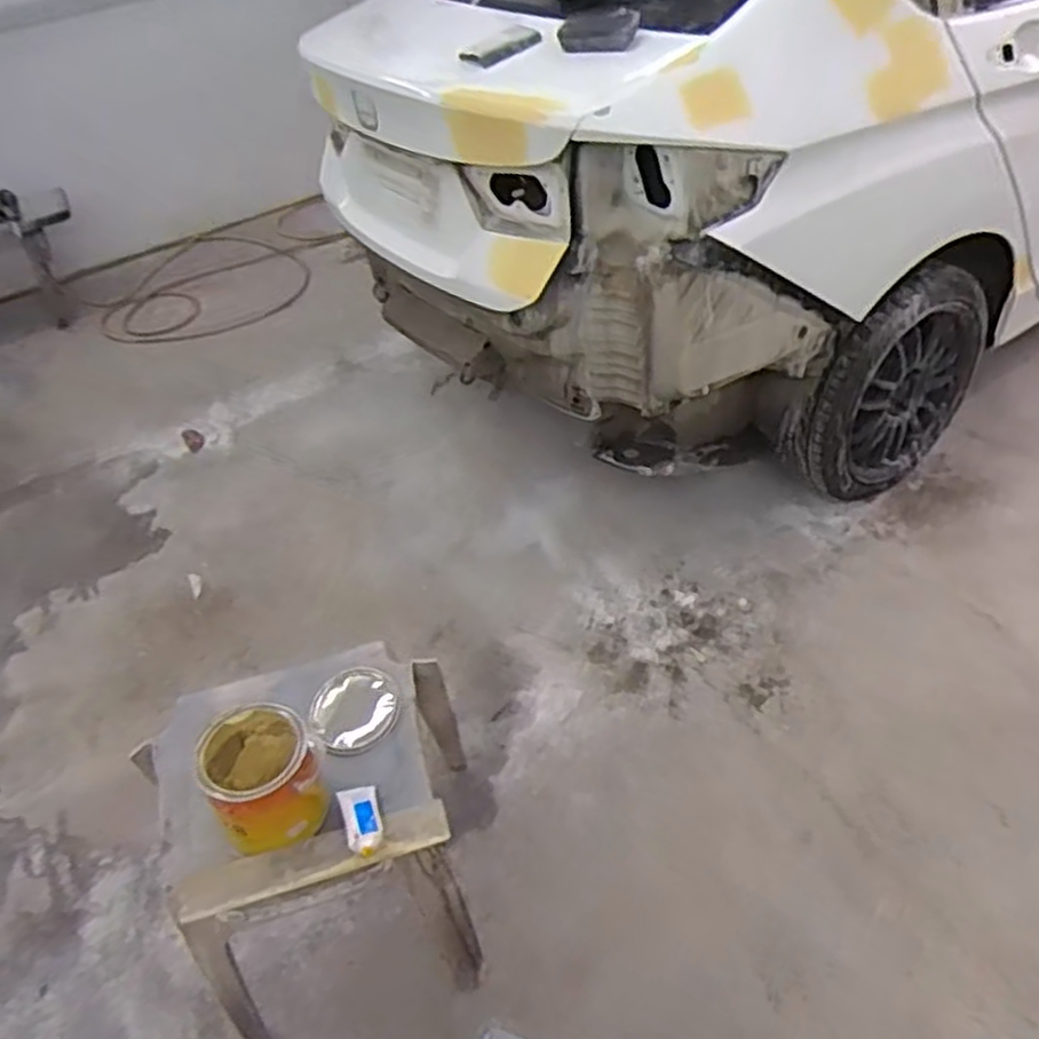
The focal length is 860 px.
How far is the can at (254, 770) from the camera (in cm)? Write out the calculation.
Opposite edges: (236, 709), (290, 846)
Actual size ≈ 21.6 cm
Size in pixels = √((290 − 236)² + (846 − 709)²) = 147 px
Depth = focal length × actual size / size in pixels = 860 × 21.6 / 147 = 126.4 cm
